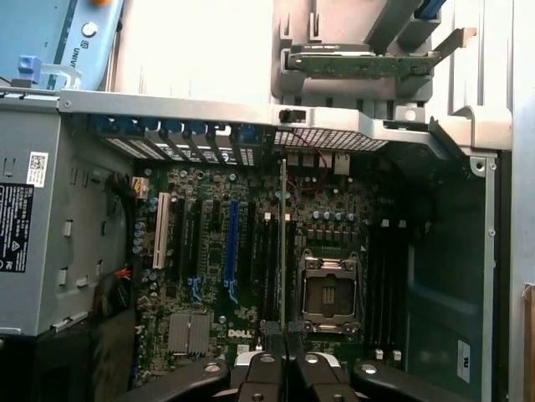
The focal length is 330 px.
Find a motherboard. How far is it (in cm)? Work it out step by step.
Position in the image: (206, 249)
Endpoints: (137, 275), (386, 272)
Size in the image = √((386 - 137)² + (275 - 272)²) = 249 px
Physical size ≈ 28.9 cm
Depth = focal length · physical size / size in the image = 330 · 28.9 / 249 = 38.3 cm
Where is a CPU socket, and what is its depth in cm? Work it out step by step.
Position in the image: (331, 292)
Endpoints: (328, 332), (331, 259)
Size in the image = √((331 - 328)² + (332 - 259)²) = 73 px
Physical size ≈ 8.3 cm
Depth = focal length · physical size / size in the image = 330 · 8.3 / 73 = 37.5 cm
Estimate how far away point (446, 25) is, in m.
0.438
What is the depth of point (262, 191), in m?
0.393
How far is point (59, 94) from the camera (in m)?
0.246
